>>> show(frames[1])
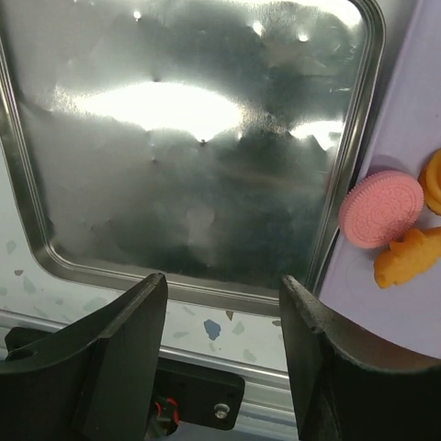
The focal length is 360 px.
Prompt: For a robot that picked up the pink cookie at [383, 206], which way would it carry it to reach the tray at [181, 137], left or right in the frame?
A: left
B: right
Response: A

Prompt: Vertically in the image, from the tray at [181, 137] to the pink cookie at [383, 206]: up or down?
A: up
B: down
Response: B

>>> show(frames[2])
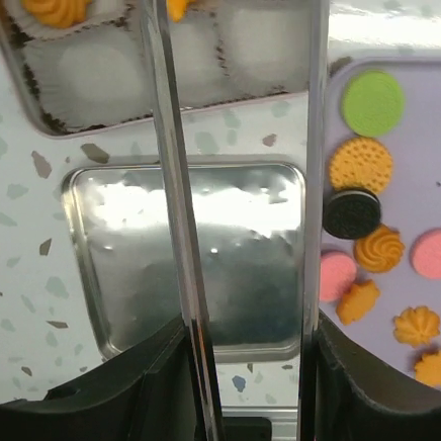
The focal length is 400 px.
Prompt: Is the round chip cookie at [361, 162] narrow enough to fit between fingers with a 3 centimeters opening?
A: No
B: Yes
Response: A

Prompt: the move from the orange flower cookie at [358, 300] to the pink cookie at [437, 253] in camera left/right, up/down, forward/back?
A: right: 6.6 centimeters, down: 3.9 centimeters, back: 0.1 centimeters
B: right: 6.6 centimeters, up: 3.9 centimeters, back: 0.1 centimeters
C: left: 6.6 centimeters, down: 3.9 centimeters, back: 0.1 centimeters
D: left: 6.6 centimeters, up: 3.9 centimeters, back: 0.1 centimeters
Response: B

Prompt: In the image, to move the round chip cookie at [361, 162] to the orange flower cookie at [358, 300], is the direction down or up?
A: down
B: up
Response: A

